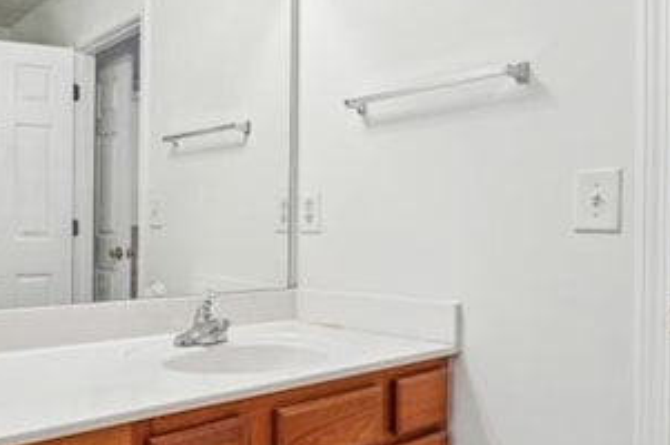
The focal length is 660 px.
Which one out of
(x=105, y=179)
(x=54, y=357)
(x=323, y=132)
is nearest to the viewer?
(x=54, y=357)

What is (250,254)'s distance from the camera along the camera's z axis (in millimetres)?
2053

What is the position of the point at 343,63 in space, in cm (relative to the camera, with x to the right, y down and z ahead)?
(1, -46, 200)

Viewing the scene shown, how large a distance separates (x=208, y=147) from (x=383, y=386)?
90cm

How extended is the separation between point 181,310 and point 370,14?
991mm

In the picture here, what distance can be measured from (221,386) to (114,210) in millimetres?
751

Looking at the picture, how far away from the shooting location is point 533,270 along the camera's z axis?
161 cm

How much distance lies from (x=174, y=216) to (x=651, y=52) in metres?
1.20

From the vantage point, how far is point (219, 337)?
1.69 m

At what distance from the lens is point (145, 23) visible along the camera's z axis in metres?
1.85

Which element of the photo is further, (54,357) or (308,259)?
(308,259)

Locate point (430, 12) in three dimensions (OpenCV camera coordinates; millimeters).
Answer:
(227, -537, 1807)

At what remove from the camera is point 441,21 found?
178 cm

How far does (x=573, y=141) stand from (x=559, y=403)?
57cm

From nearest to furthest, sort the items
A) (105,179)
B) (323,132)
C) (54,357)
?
(54,357)
(105,179)
(323,132)

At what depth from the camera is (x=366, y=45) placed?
1.95 metres

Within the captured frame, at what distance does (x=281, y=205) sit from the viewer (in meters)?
2.11

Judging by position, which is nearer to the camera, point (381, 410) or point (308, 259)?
point (381, 410)

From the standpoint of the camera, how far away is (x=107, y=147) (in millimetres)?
1753

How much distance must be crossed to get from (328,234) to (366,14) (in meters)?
0.64

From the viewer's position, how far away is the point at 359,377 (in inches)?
57.9

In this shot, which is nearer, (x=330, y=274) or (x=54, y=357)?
(x=54, y=357)

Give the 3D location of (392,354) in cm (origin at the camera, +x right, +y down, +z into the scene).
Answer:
(12, 31, 157)
